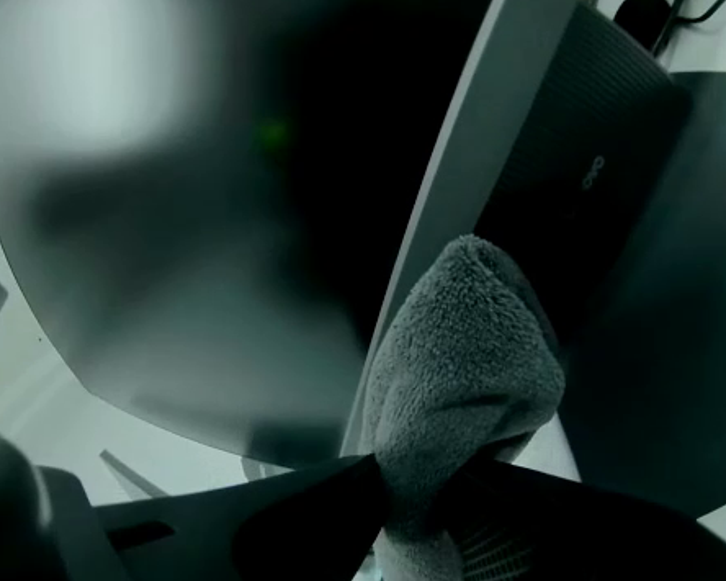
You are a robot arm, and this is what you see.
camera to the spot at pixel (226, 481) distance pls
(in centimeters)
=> 112.0 centimeters.
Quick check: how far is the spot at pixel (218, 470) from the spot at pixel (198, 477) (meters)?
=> 0.123 meters.
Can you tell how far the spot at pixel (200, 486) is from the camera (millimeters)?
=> 1043 millimeters.
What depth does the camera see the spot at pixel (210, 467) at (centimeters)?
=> 116.9 centimeters.
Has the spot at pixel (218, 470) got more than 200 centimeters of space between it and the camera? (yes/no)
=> No.
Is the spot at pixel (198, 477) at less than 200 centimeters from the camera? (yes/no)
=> Yes.
